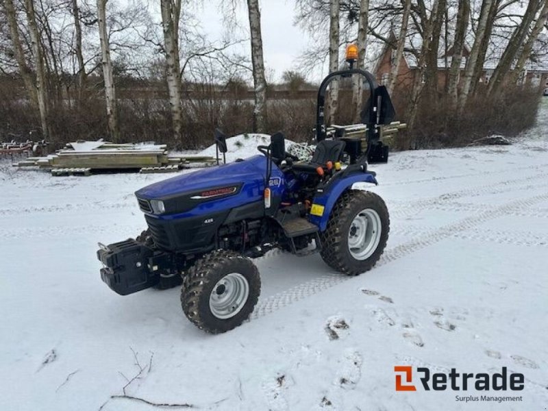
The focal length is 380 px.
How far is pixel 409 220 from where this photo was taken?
5109mm

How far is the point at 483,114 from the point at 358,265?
11952 millimetres

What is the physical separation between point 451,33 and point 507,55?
14.4ft

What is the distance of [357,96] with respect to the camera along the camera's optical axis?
36.1 ft

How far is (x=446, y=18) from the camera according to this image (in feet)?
53.5

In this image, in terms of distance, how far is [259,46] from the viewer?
9523 mm

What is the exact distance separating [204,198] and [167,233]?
363 millimetres

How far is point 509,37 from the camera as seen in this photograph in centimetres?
1842

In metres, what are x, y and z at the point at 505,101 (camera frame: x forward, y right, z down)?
(14.02, 8.56, -3.83)

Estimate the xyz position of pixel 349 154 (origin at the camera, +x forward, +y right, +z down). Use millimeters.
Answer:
(3701, 738, -497)

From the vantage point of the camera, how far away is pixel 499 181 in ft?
23.8

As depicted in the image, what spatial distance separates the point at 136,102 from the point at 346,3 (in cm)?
937

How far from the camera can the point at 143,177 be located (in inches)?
312

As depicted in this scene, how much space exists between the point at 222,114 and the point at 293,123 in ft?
7.02

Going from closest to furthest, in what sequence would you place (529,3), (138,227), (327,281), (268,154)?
(268,154), (327,281), (138,227), (529,3)

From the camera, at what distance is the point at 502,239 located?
14.2 ft

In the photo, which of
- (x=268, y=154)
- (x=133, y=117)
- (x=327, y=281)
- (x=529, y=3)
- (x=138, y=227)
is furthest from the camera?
(x=529, y=3)

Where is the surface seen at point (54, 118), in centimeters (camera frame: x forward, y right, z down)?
(1038, -600, -239)

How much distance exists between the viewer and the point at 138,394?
2.17 metres

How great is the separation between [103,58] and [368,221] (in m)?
8.33

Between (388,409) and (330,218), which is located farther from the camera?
(330,218)

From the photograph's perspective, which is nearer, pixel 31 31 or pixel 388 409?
pixel 388 409

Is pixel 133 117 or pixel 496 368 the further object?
pixel 133 117
